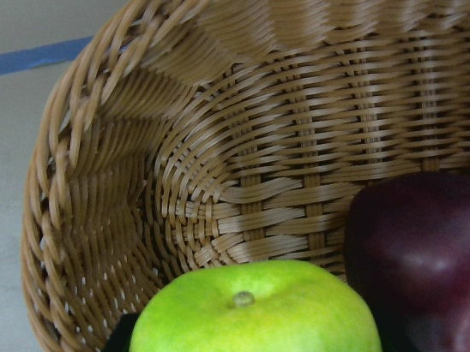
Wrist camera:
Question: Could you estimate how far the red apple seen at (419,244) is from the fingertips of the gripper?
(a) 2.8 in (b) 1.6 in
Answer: (a) 2.8 in

